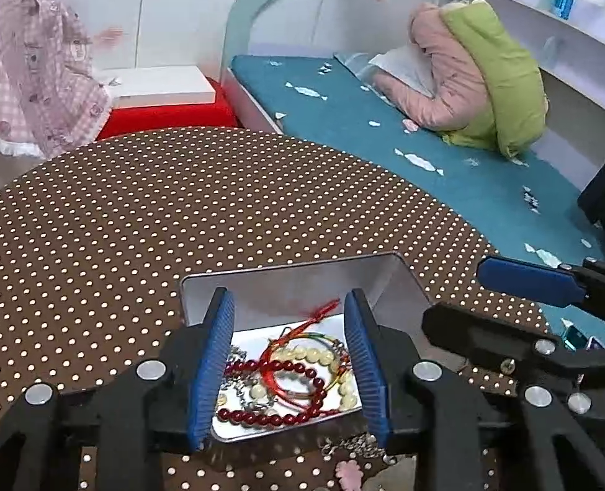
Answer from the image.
- Okay, the point at 411,368 versus the point at 499,53: which one's closer to the camera?
- the point at 411,368
- Give me the direct distance from the point at 581,124 to the point at 99,69. Measure in m.
- 2.02 metres
- Looking at this photo, would you say the point at 110,375 is nearer to the camera than the point at 581,124? (Y/N)
- Y
- Which has the larger distance to the camera, the point at 161,59 or the point at 4,372?
- the point at 161,59
- camera to the point at 99,69 distance pls
Measure in m.
- 1.25 metres
